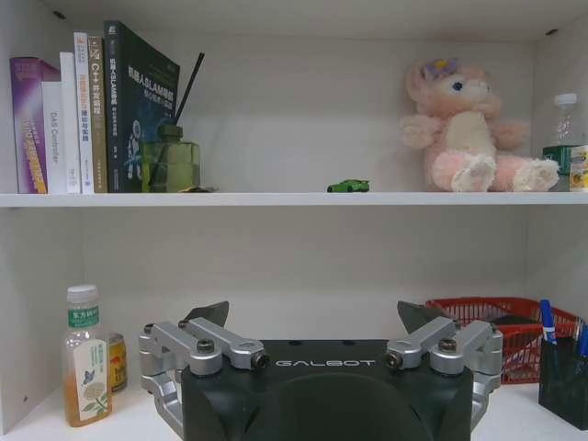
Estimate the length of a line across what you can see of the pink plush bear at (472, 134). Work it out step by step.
Real size ~ 18.3 cm
Opposite edges: (425, 171), (498, 115)
Size in the image = sqrt((498 - 425)**2 + (171 - 115)**2) = 92 px
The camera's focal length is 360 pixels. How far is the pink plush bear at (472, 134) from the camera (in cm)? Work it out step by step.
Distance = focal length * real size / size in the image = 360 * 18.3 / 92 = 71.6 cm
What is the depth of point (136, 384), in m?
0.660
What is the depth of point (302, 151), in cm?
76.2
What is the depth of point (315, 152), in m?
0.764
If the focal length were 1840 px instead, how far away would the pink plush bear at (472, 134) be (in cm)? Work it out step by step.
Distance = focal length * real size / size in the image = 1840 * 18.3 / 92 = 366.0 cm
